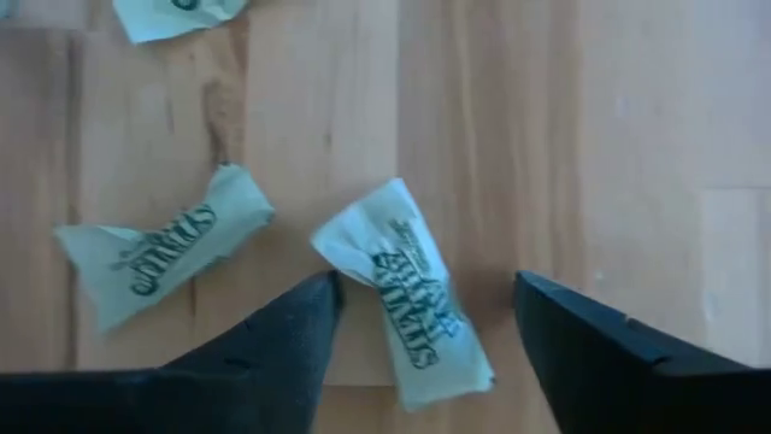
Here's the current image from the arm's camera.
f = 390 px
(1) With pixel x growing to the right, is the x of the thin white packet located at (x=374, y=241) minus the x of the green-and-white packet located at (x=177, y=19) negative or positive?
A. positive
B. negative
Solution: A. positive
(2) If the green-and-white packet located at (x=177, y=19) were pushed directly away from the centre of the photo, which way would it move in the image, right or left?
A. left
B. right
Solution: A. left
